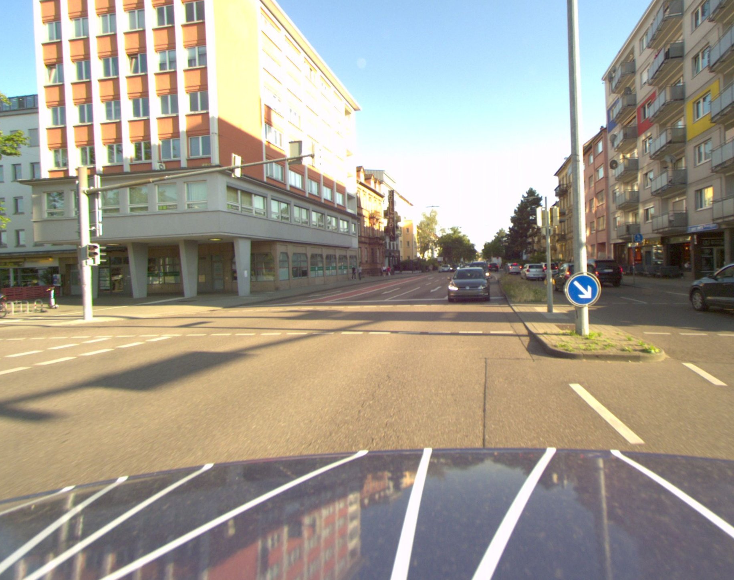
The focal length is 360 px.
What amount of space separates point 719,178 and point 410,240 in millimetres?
58494

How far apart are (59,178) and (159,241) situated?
666 cm

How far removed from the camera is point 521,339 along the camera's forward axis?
772 cm

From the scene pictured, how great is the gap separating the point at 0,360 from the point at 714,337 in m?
15.7

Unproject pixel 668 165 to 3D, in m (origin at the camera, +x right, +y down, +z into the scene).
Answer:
(22.57, -9.26, 23.36)

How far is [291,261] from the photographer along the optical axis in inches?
1274

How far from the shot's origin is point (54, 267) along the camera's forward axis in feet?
124

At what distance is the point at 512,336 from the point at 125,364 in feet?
25.9

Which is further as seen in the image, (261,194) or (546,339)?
(261,194)

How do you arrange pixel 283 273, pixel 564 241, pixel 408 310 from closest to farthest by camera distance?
pixel 408 310, pixel 283 273, pixel 564 241

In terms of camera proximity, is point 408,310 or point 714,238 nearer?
point 408,310

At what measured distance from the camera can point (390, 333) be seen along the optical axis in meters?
9.29

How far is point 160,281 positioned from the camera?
112 feet

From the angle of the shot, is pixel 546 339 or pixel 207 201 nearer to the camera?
pixel 546 339

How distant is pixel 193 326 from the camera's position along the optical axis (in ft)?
45.2

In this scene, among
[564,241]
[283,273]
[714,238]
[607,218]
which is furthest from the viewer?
[564,241]

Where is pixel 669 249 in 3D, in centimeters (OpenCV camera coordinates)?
(2266, -291, 2373)

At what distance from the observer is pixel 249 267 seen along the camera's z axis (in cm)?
2704

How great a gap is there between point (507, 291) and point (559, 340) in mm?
11122

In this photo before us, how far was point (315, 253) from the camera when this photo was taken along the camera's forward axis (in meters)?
36.8

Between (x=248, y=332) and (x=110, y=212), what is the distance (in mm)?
21230

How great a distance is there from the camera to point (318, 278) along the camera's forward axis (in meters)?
37.3

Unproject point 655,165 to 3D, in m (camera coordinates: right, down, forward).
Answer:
(22.44, -9.60, 24.46)
